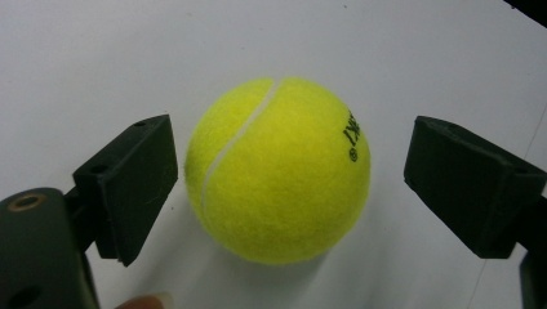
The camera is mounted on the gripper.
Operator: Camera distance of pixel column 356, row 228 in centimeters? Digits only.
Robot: 13.7
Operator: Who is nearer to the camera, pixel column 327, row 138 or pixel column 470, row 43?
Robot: pixel column 327, row 138
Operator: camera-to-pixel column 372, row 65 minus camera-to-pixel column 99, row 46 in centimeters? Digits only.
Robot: 2.9
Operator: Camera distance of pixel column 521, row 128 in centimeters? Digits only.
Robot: 18.0
